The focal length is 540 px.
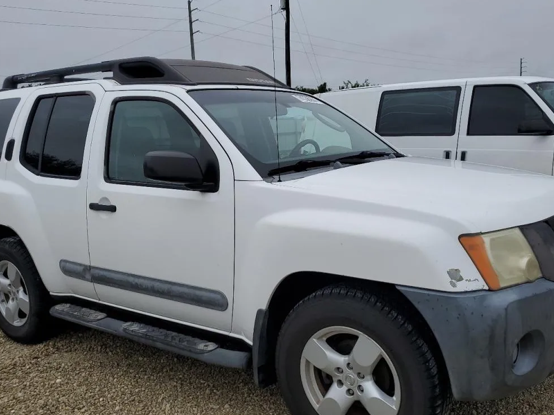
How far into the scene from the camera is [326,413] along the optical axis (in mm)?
2416

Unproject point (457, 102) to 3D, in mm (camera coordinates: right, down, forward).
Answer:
(2197, -1272, 6508)

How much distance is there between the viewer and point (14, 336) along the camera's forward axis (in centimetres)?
397

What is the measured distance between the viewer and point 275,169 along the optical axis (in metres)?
2.71

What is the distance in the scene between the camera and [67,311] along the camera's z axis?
3522mm

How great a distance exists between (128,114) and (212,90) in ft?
1.70

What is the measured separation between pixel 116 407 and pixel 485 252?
7.13ft

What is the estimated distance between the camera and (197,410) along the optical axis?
2950 millimetres

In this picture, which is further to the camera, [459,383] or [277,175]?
[277,175]

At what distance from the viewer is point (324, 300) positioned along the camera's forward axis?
92.3 inches

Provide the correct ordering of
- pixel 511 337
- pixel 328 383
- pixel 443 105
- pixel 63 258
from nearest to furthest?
1. pixel 511 337
2. pixel 328 383
3. pixel 63 258
4. pixel 443 105

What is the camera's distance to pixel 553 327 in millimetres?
2127

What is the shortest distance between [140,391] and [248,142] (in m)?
1.60

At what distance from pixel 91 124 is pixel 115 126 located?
0.20m

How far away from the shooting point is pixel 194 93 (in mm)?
3061

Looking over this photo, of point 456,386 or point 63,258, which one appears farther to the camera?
point 63,258

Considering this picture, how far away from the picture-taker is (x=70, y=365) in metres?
3.58

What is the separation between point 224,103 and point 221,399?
1.68m

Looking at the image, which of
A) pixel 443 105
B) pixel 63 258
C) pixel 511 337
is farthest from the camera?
pixel 443 105

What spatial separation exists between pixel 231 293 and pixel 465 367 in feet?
3.83

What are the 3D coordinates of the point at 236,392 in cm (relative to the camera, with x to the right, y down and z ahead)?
(-24, 108, 313)

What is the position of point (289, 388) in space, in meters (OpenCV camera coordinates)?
(0.06, 0.85, 2.51)

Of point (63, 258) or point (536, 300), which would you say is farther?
point (63, 258)
